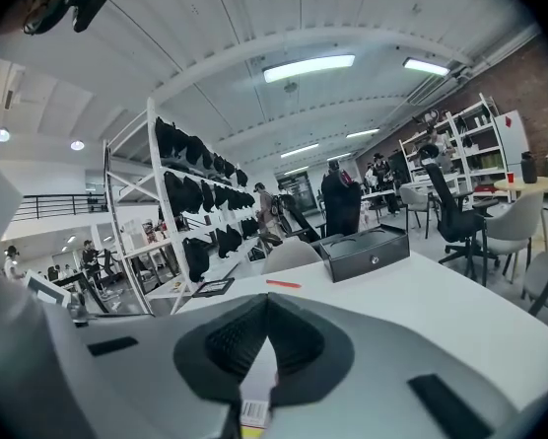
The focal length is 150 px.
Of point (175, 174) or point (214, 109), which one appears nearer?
point (175, 174)

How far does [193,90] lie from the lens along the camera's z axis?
1.442 meters

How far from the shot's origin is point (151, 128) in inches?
26.12

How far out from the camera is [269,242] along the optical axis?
2319mm

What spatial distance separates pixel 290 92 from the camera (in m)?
1.676

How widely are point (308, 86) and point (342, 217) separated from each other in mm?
2495

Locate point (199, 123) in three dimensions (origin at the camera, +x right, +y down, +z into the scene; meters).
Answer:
(-1.308, -1.713, 2.206)

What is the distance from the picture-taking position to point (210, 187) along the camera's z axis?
1.221 metres

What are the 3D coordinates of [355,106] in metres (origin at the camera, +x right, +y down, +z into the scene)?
(1.905, -2.614, 2.731)

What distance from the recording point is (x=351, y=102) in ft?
8.892

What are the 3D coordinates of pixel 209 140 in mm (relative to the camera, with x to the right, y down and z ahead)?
(-1409, -1748, 2892)

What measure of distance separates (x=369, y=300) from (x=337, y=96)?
12.138ft

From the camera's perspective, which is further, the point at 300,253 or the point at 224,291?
the point at 300,253

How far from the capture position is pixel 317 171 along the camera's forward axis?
4.351 m

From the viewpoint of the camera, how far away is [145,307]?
0.777 m

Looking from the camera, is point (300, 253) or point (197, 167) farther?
point (197, 167)

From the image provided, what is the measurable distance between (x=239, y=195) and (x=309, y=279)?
158.7cm

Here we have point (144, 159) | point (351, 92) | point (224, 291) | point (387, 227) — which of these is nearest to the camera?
point (387, 227)

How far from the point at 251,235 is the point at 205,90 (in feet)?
7.026

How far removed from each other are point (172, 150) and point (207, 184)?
366mm

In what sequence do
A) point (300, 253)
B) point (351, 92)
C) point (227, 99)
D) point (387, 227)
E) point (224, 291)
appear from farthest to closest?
1. point (351, 92)
2. point (227, 99)
3. point (300, 253)
4. point (224, 291)
5. point (387, 227)

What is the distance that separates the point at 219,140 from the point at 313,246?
10.840ft

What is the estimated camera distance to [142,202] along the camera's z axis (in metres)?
1.043
